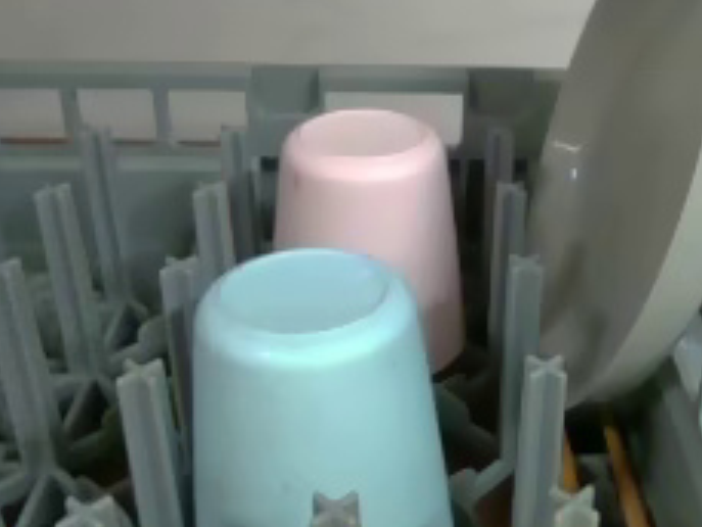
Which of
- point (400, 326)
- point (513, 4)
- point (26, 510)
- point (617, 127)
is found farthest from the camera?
point (513, 4)

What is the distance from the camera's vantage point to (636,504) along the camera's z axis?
1.024ft

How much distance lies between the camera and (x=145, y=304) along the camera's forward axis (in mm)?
457

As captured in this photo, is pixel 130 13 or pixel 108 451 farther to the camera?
pixel 130 13

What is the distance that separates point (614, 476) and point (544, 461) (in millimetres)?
70

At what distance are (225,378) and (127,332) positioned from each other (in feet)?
0.630

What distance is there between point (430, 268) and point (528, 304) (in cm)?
5.2

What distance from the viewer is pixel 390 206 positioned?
1.098 ft

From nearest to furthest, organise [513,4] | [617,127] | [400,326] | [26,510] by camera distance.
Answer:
[400,326], [26,510], [617,127], [513,4]

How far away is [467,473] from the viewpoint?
332mm

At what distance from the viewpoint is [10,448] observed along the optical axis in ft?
1.190

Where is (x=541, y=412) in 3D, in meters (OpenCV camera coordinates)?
(0.051, 0.040, 0.262)

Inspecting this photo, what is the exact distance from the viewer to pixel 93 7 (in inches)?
24.21

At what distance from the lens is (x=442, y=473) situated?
279mm

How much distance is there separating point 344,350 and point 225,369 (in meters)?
0.030

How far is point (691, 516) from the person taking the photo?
0.281m

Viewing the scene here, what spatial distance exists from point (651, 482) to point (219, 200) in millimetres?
177

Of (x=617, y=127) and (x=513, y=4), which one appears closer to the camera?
(x=617, y=127)

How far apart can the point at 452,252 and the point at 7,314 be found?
145 millimetres

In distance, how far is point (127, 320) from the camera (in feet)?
1.432

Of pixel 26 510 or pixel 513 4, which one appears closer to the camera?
pixel 26 510

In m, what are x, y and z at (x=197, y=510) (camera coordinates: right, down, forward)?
(-0.040, 0.067, 0.281)

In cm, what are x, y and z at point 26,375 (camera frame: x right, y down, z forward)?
(-10.0, 3.5, 33.4)
